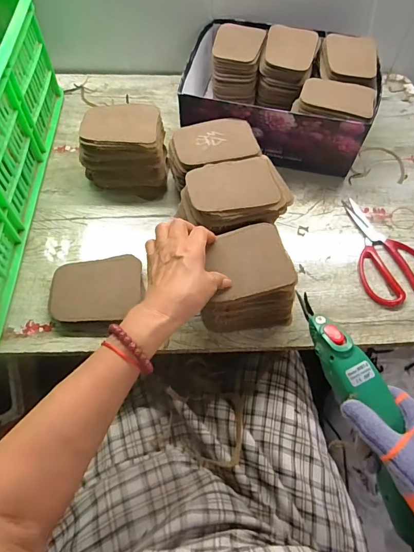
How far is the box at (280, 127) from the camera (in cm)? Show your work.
Endpoints: (182, 75), (372, 124)
Real size ≈ 36.3 cm
Size in pixels = sqrt((372 - 182)^2 + (124 - 75)^2) = 196 px
Focal length ≈ 370 px
Distance = focal length * real size / size in pixels = 370 * 36.3 / 196 = 68.5 cm
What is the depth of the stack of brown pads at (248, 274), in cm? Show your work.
Endpoints: (250, 225), (250, 329)
Real size ≈ 14.0 cm
Size in pixels = 329 - 225 = 104 px
Distance = focal length * real size / size in pixels = 370 * 14.0 / 104 = 49.8 cm
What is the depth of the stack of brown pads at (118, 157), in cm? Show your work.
Endpoints: (141, 104), (141, 198)
Real size ≈ 15.6 cm
Size in pixels = 198 - 104 = 94 px
Distance = focal length * real size / size in pixels = 370 * 15.6 / 94 = 61.4 cm
